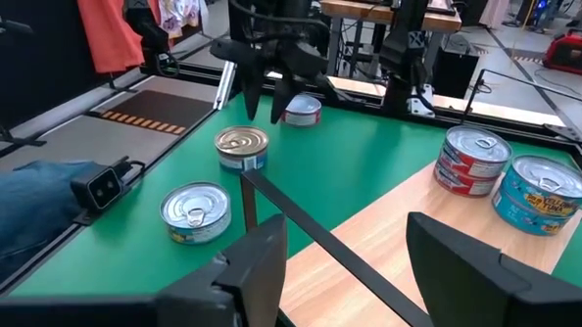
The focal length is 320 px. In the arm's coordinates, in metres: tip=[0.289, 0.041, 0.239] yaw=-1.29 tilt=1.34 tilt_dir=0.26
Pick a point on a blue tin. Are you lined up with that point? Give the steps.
Blue tin: at (545, 185)
Going straight down, the gripper lands: below the image
Error right in the image ≈ 0.269 m
Error up in the image ≈ 0.217 m
Image right, in the arm's axes = (cos(yaw), sin(yaw)) = (cos(-1.29), sin(-1.29)) = (0.277, -0.961)
Image up, in the arm's axes = (-sin(yaw), cos(yaw)) = (0.961, 0.277)
Move = error right × image right + error up × image up = 0.269 × (0.277, -0.961) + 0.217 × (0.961, 0.277) = (0.283, -0.198) m
New position = tip + move = (0.289, 0.041) + (0.283, -0.198) = (0.572, -0.157) m
Length of the move = √(0.283² + (-0.198)²) = 0.345 m
Lined up (within 0.02 m)? 0.345 ≥ 0.02, so no
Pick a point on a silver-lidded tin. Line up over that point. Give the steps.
Silver-lidded tin: at (197, 205)
Going straight down, the gripper lands: below the image
Error right in the image ≈ -0.141 m
Error up in the image ≈ 0.245 m
Image right, in the arm's axes = (cos(yaw), sin(yaw)) = (cos(-1.29), sin(-1.29)) = (0.277, -0.961)
Image up, in the arm's axes = (-sin(yaw), cos(yaw)) = (0.961, 0.277)
Move = error right × image right + error up × image up = -0.141 × (0.277, -0.961) + 0.245 × (0.961, 0.277) = (0.196, 0.203) m
New position = tip + move = (0.289, 0.041) + (0.196, 0.203) = (0.485, 0.244) m
Length of the move = √(0.196² + 0.203²) = 0.282 m
Already lined up (within 0.02 m)? 0.282 ≥ 0.02, so no
